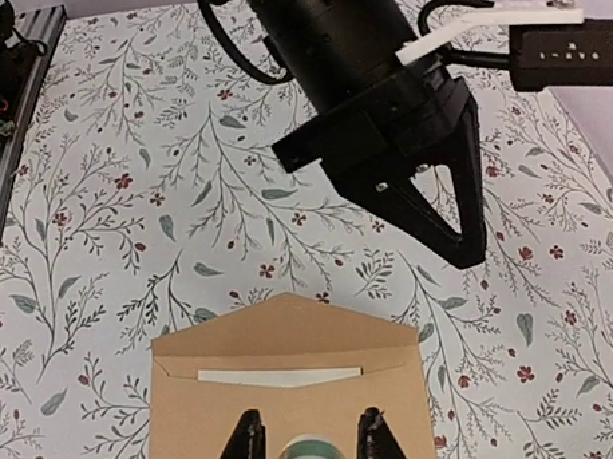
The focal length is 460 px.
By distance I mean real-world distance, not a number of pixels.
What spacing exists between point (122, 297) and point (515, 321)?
0.35 m

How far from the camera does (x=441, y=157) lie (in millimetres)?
177

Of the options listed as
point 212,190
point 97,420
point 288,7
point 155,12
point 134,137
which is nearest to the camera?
point 288,7

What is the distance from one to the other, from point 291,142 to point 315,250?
0.819ft

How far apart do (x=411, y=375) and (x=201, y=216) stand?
0.782 ft

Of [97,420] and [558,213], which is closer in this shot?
[97,420]

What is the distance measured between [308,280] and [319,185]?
0.11m

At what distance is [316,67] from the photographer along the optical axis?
17.6cm

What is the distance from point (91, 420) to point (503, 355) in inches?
13.73

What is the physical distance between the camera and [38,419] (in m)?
0.31

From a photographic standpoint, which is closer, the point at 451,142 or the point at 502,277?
the point at 451,142

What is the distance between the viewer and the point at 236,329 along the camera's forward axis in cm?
33.9

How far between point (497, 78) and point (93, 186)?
0.54 metres

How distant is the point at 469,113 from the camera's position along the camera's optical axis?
182 millimetres

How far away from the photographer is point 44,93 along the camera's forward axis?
50.8 centimetres

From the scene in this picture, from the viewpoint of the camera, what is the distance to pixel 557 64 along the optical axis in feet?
0.46

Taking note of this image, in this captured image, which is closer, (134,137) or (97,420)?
(97,420)

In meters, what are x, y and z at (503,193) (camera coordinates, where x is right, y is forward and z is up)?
(0.216, 0.467, 0.037)

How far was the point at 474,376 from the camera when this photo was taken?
0.36 m

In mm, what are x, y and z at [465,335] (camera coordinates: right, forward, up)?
(138, 377, -94)

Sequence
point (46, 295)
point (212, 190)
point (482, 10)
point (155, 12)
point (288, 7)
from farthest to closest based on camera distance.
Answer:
point (155, 12) > point (212, 190) > point (46, 295) > point (288, 7) > point (482, 10)

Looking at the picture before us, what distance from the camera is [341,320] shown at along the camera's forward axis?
0.35 m

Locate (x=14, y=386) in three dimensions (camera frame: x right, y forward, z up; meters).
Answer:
(-0.247, 0.319, -0.138)
